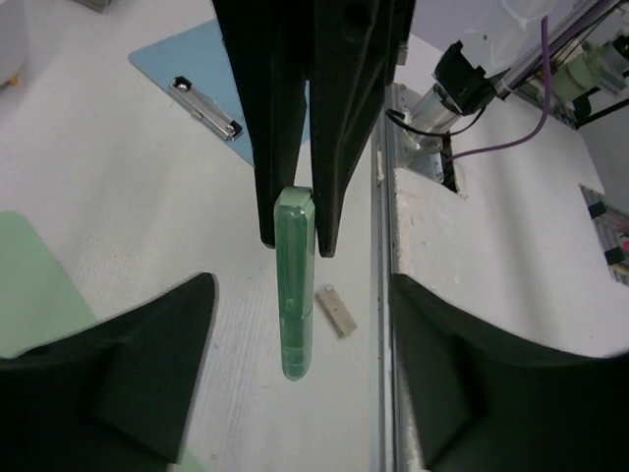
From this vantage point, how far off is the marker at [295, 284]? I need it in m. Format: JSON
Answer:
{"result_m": 0.141}
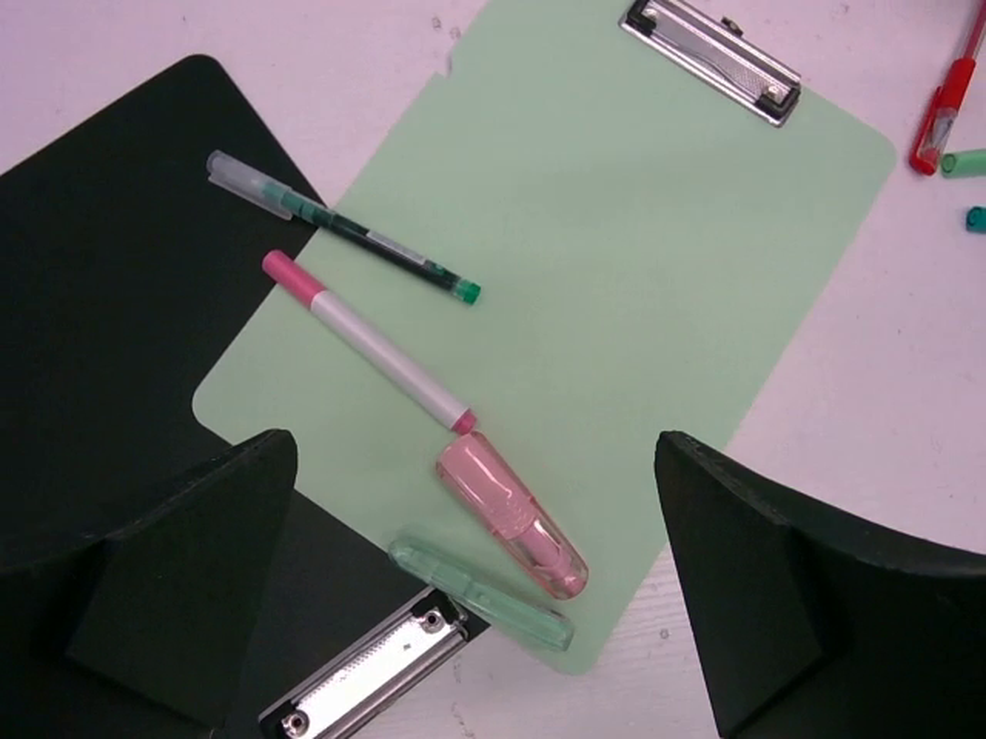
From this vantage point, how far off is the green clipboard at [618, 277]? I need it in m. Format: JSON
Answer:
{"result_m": 0.290}
